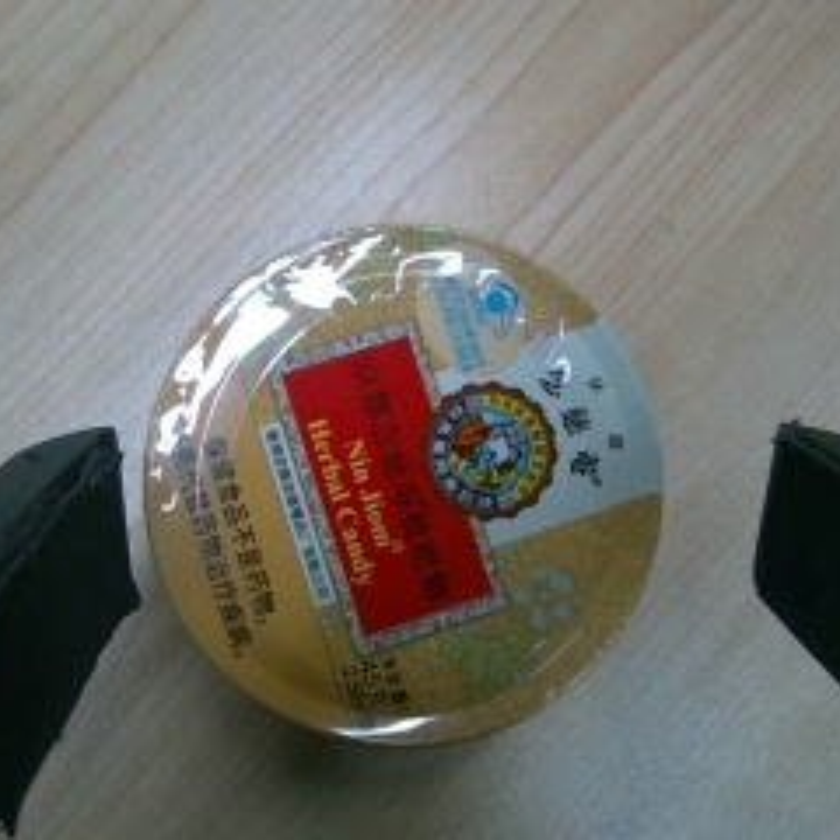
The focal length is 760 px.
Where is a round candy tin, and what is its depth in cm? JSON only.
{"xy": [407, 456], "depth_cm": 10.0}
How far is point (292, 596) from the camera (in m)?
0.097
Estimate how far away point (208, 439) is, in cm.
9.8
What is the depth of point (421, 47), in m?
0.131
